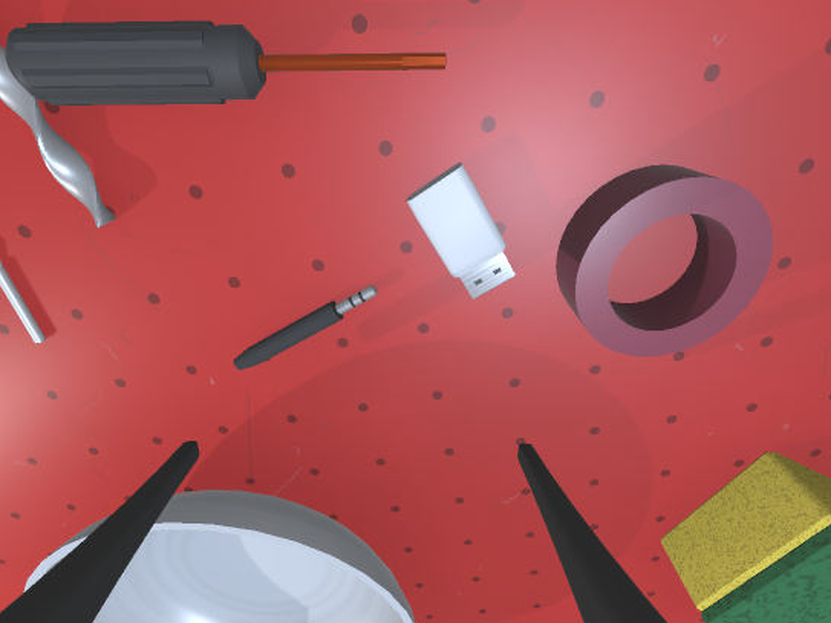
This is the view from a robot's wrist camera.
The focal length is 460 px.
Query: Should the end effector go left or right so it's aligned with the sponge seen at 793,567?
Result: right
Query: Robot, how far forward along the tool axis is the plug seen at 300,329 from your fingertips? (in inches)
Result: 0.6
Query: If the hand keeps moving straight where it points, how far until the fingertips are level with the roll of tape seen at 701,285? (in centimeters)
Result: 0.5
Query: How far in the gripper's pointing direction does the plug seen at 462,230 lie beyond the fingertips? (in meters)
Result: 0.007
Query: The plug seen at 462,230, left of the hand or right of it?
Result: right
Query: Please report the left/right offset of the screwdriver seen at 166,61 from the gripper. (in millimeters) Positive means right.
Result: -38
